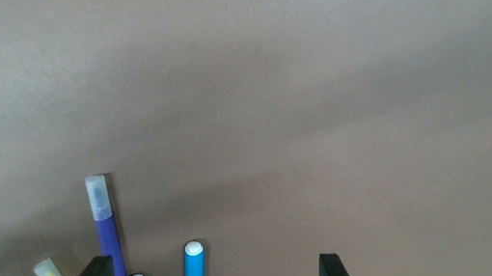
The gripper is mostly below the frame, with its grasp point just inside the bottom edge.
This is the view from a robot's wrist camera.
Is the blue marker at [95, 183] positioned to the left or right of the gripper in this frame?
left
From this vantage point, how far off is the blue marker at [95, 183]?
30 cm
